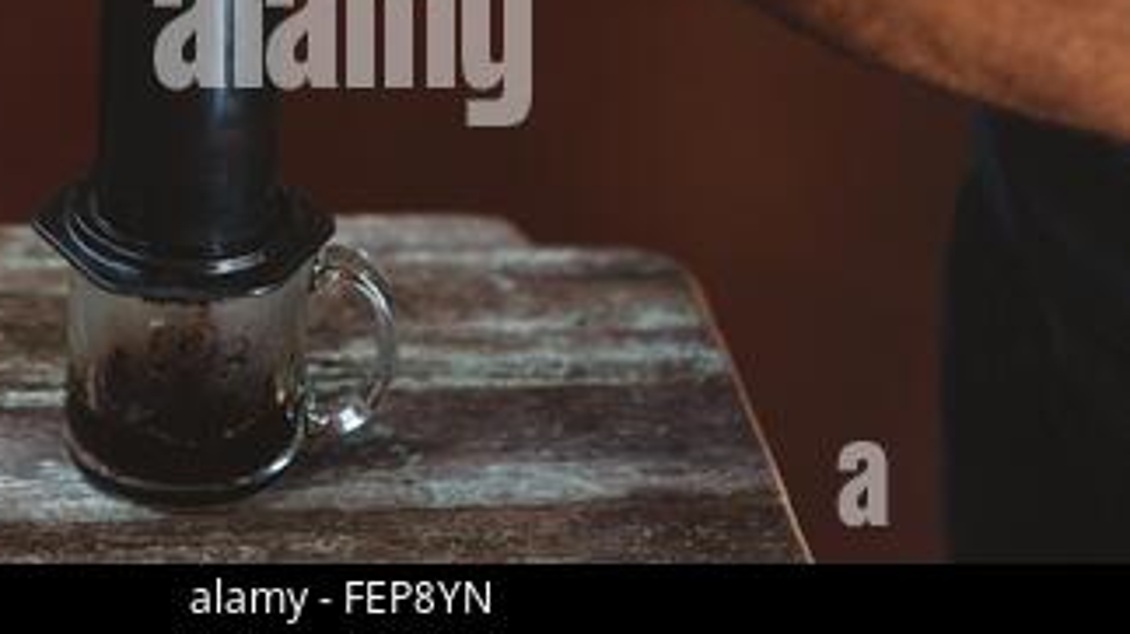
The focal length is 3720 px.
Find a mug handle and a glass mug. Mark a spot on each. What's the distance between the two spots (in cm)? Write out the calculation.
Mug handle: at (386, 341), depth ≈ 133.6 cm
Glass mug: at (211, 383), depth ≈ 132.2 cm
Offset across the image ≈ 6.4 cm
Depth offset = 133.6 - 132.2 = 1.4 cm
Straight-line distance = √(offset across the image² + depth offset²) = √(6.4² + 1.4²) = 6.6 cm
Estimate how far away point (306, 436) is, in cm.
134.6
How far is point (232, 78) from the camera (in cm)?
128.5
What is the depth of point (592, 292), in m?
1.461
